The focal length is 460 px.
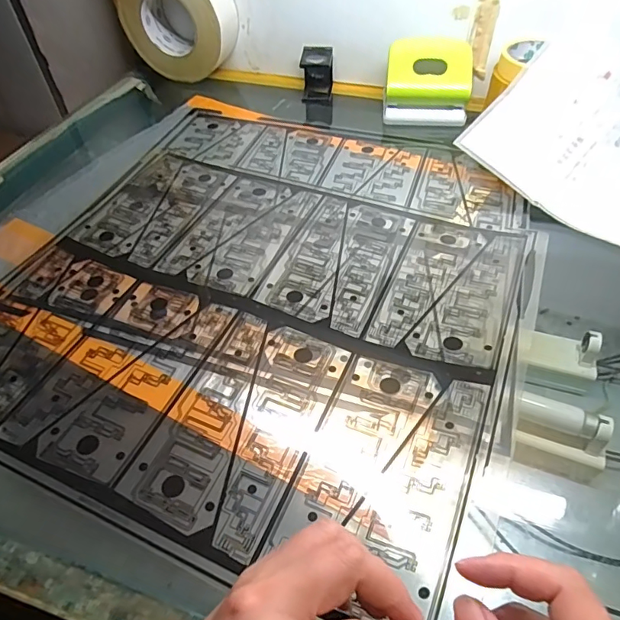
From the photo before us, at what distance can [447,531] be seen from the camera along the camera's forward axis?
0.240 meters

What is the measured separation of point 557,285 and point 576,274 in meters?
0.024

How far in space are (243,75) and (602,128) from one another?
473mm

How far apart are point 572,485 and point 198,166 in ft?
1.665

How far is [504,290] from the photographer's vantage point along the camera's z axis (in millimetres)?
366

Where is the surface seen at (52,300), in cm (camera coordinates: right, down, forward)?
(-21.2, -0.8, 38.4)

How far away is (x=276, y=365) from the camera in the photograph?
1.086 ft

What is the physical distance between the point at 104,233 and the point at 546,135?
17.37 inches

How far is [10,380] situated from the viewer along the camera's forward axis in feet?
1.091

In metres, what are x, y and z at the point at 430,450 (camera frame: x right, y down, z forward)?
(0.073, 0.085, 0.277)

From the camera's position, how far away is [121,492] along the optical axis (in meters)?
0.276

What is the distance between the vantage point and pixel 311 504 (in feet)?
0.875

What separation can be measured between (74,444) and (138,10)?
1.858 feet

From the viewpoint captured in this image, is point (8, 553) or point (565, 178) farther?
point (565, 178)

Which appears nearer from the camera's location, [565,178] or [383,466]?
[383,466]

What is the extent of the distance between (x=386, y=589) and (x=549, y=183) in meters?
0.398

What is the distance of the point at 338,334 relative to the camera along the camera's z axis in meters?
0.348

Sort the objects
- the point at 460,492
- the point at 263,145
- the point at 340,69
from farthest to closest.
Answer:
1. the point at 340,69
2. the point at 263,145
3. the point at 460,492

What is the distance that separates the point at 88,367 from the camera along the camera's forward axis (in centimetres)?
33.8

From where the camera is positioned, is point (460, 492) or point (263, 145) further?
point (263, 145)

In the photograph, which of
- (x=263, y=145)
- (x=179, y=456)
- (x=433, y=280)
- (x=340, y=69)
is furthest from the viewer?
(x=340, y=69)

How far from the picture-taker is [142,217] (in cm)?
45.4

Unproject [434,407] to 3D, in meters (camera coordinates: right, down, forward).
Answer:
(0.082, 0.064, 0.298)
